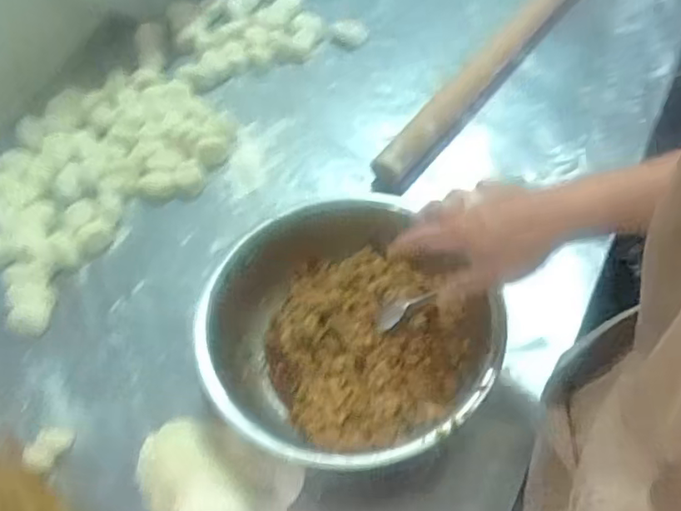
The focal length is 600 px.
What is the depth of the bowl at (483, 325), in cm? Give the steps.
Edges: (192, 335), (507, 335)
Physical size ≈ 29.9 cm
Apparent size = 507 − 192 = 315 px
Depth = focal length × physical size ÷ apparent size = 600 × 29.9 ÷ 315 = 57.0 cm
